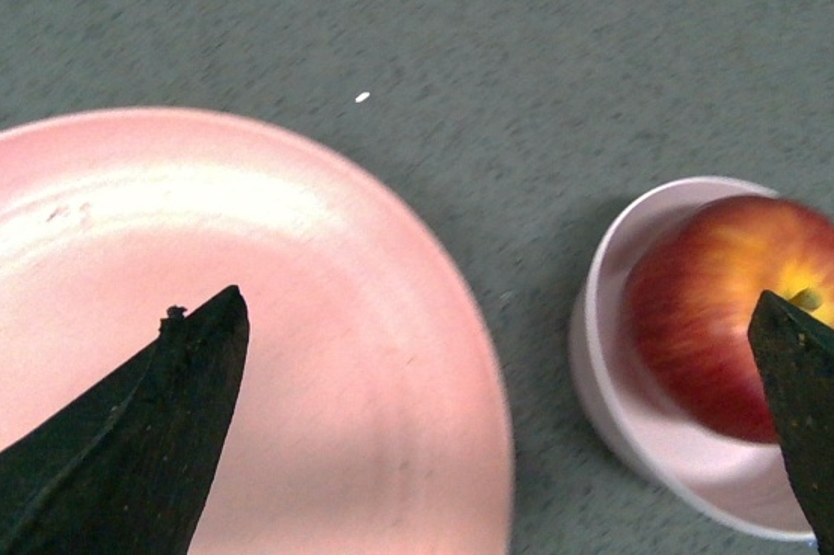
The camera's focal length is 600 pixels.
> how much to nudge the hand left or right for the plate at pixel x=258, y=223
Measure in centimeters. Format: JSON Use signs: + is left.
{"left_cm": 7.5}
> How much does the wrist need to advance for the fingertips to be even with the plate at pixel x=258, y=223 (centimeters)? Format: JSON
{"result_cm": 10.6}
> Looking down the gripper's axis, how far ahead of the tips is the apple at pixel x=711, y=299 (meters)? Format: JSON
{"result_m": 0.061}
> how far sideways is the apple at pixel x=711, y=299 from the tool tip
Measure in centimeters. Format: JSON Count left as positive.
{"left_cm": -7.1}
